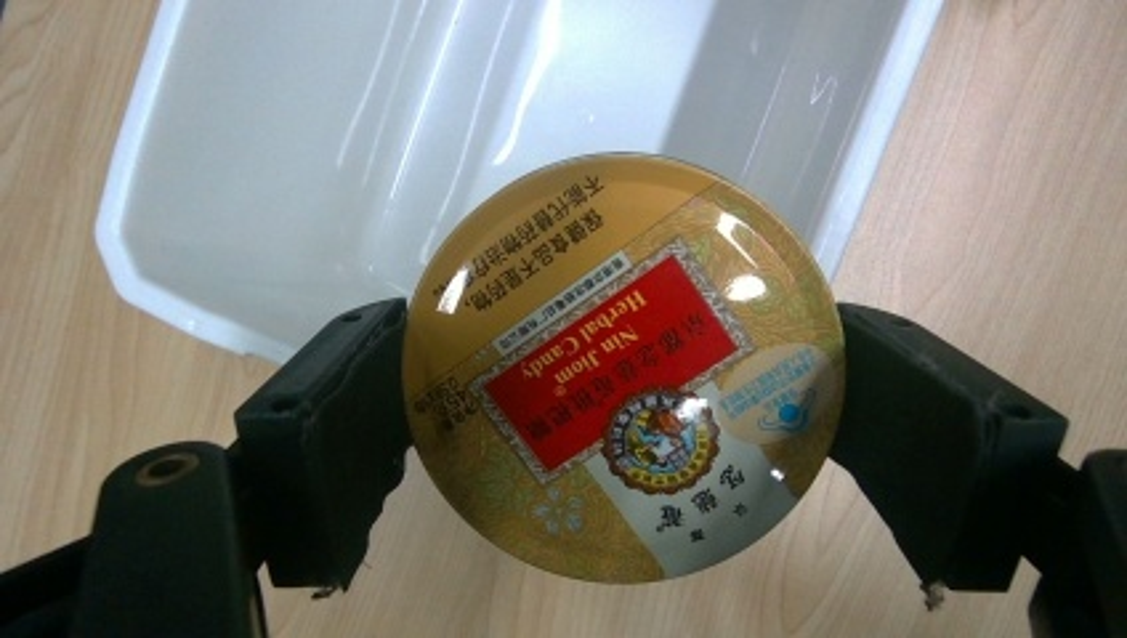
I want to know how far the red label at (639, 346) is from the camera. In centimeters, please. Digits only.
8.6
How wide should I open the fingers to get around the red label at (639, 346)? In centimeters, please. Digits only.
1.4
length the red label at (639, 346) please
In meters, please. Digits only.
0.035
